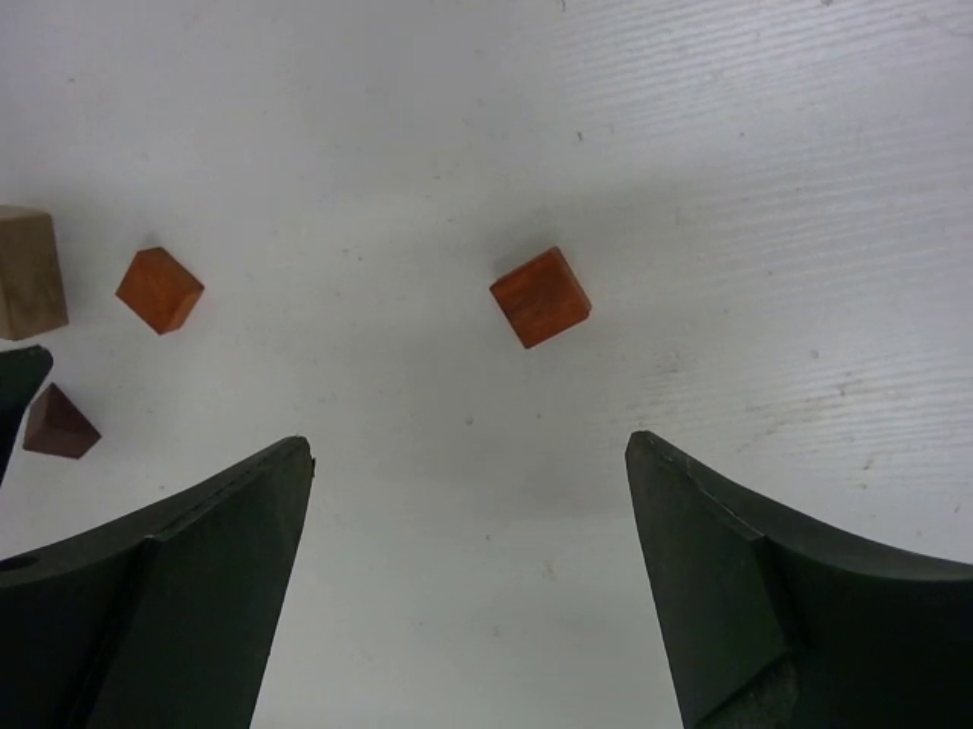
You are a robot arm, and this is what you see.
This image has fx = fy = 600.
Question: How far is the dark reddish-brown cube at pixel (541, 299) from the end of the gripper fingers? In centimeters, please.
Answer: The Euclidean distance from the gripper fingertips to the dark reddish-brown cube at pixel (541, 299) is 9.9 cm.

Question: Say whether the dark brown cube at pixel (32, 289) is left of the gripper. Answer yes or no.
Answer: Yes

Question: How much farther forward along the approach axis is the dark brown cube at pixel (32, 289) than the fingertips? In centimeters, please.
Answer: Depth-wise, along the approach, the dark brown cube at pixel (32, 289) lies in front of the fingers by 13.9 cm.

